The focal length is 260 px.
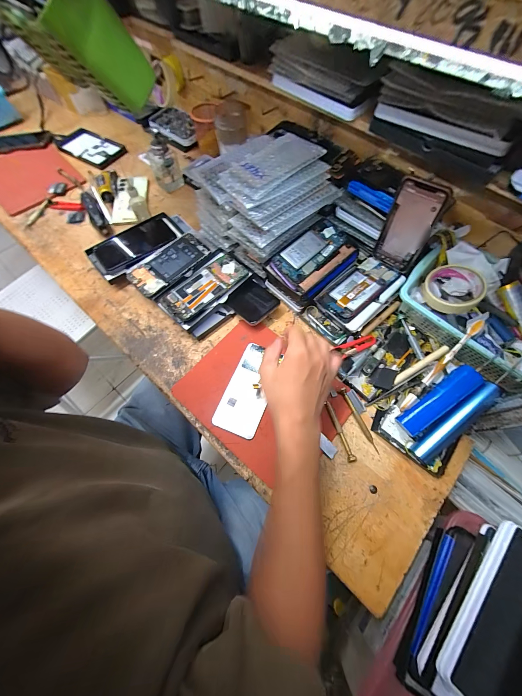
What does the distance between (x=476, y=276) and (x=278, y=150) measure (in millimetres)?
403

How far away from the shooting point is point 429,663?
278 millimetres

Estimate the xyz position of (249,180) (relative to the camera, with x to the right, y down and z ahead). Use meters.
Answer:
(-0.019, -0.265, 0.411)

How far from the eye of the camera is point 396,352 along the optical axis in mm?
460

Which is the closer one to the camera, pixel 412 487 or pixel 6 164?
pixel 412 487

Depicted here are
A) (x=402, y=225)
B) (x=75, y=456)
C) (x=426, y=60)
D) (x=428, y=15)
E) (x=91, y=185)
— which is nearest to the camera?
(x=428, y=15)

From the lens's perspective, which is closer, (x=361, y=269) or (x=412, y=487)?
(x=412, y=487)

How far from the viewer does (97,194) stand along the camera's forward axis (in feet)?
2.015

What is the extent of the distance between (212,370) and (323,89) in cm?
49.9

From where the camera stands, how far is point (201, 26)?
1.607 ft

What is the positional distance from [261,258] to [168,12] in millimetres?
502

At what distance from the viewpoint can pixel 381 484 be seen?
38.4 centimetres

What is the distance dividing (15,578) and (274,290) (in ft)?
1.565

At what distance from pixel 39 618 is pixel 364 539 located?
35.7cm

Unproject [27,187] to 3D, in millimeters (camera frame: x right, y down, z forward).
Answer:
(-563, -386, 624)

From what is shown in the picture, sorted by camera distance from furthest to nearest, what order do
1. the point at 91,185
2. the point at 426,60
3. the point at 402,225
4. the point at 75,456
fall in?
the point at 91,185
the point at 402,225
the point at 75,456
the point at 426,60

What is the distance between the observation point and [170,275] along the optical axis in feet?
1.652

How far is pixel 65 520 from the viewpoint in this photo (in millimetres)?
207

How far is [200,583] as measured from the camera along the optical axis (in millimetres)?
262

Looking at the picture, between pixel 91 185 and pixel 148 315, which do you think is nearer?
pixel 148 315

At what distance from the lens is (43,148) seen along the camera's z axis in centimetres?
68.5

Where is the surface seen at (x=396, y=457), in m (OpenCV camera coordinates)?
(0.208, 0.169, 0.399)

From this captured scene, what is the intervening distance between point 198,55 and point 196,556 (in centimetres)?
88.7
